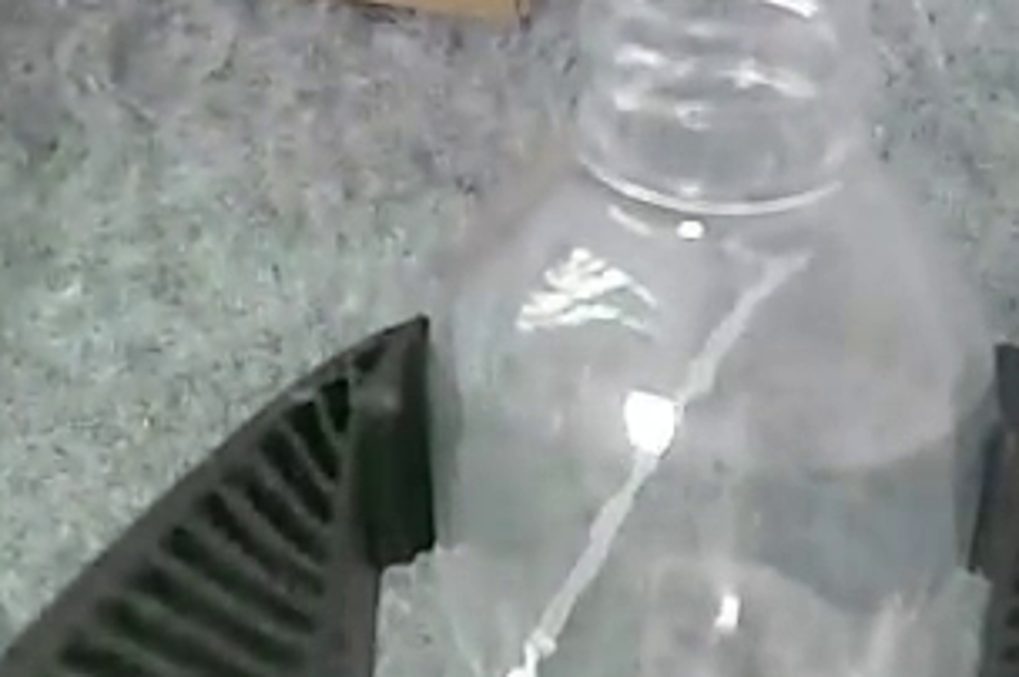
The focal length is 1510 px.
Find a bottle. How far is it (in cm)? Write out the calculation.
Location: (708, 363)
Edges: (434, 432), (983, 432)
Size in the image = 983 − 434 = 549 px
Real size ≈ 4.5 cm
Distance = focal length × real size / size in the image = 1510 × 4.5 / 549 = 12.4 cm
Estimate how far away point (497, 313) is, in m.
0.126
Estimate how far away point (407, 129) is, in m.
0.238
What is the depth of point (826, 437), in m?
0.120
